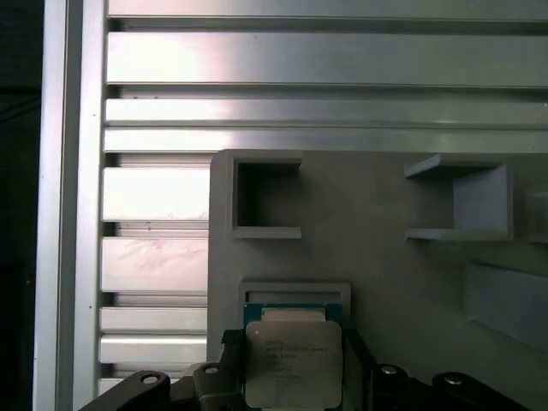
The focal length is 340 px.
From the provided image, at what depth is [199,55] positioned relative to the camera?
0.198 m

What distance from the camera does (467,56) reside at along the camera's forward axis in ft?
0.650

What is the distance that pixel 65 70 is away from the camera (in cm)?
19.7

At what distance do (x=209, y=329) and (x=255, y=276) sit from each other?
0.124ft

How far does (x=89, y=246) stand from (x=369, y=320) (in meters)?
0.163

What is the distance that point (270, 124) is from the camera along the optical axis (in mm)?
197

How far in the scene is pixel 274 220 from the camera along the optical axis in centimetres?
18.7

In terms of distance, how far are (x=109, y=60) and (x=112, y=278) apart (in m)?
0.127

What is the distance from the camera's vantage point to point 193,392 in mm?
103

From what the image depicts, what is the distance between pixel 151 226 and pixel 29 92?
0.986m

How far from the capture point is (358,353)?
13.1 centimetres

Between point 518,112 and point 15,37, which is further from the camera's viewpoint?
point 15,37

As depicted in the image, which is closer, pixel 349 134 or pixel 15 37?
pixel 349 134

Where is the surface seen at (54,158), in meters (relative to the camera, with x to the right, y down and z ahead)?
(-0.126, -0.029, 0.194)

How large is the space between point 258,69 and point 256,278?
120mm

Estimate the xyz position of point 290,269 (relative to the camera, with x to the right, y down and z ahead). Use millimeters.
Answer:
(10, 33, 185)

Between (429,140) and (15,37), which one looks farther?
(15,37)

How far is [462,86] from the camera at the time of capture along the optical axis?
7.78 inches

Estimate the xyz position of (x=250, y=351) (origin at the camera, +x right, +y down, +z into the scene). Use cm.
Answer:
(-0.9, 6.2, 14.8)

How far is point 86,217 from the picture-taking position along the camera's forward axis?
194 mm
